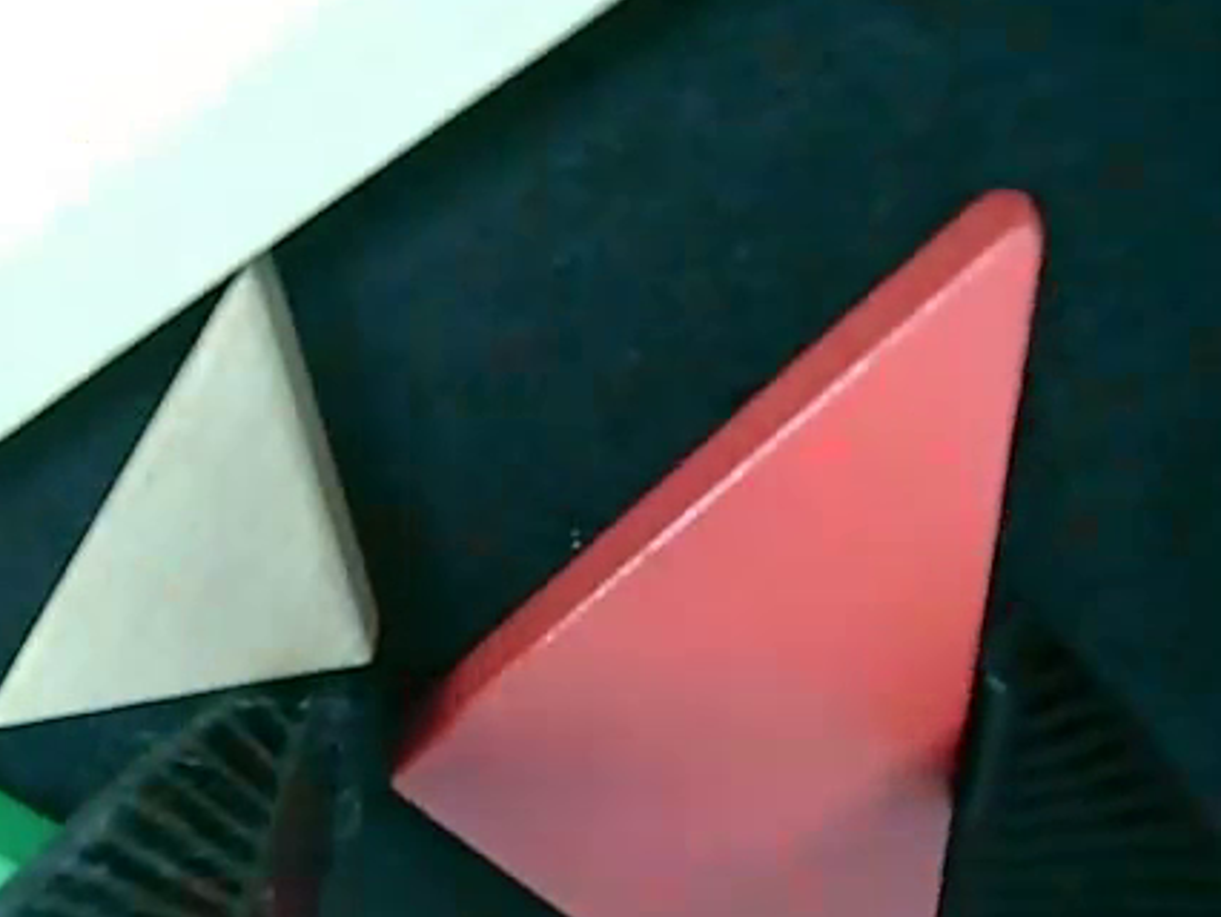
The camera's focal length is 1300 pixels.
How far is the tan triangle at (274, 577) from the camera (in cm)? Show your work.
Real size ≈ 2.5 cm
Edge pixels: (116, 487), (377, 636)
Size in the image = √((377 − 116)² + (636 − 487)²) = 301 px
Distance from the camera = focal length × real size / size in the image = 1300 × 2.5 / 301 = 10.8 cm
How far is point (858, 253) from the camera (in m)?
0.095
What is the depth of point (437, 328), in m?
0.099
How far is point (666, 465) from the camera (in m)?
0.103
